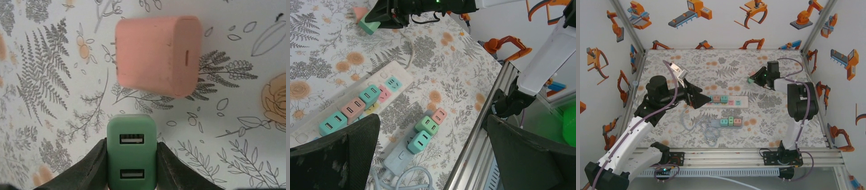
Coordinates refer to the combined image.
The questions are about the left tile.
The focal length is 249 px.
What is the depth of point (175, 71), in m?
0.127
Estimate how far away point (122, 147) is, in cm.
13.0
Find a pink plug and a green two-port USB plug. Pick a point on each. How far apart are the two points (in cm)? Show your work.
Pink plug: pixel (158, 55), depth ≈ 12.7 cm
Green two-port USB plug: pixel (131, 155), depth ≈ 13.0 cm
Offset in the image plane ≈ 5.3 cm
Depth offset = 13.0 - 12.7 = 0.3 cm
Total distance = sqrt(offset in the image plane^2 + depth offset^2) = sqrt(5.3^2 + 0.3^2) = 5.3 cm
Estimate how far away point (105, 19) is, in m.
0.185
